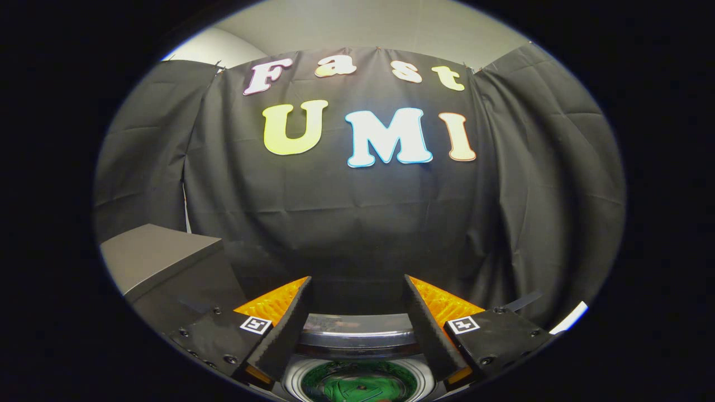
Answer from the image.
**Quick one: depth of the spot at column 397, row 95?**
approximately 706 mm

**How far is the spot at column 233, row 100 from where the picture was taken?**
approximately 637 mm

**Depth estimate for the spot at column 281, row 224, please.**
approximately 745 mm

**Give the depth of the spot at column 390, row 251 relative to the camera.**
approximately 753 mm

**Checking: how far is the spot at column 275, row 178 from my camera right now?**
approximately 736 mm

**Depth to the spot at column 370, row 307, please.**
approximately 787 mm

